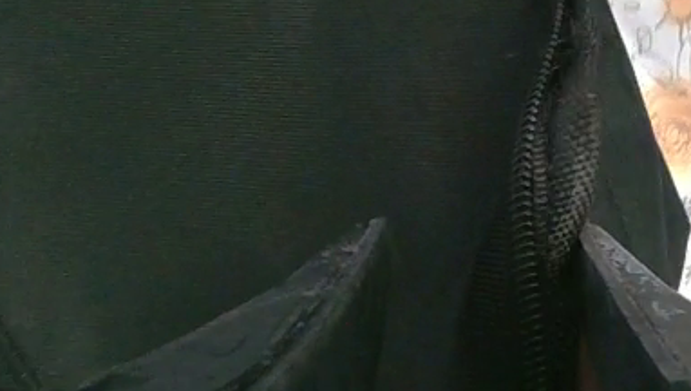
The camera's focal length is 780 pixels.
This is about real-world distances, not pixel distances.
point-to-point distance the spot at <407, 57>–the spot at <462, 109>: 0.8 inches
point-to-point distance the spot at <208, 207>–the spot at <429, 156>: 2.3 inches
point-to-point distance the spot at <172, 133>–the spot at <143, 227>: 1.0 inches
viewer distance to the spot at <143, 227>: 8.4 inches
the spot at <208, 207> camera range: 8.3 inches
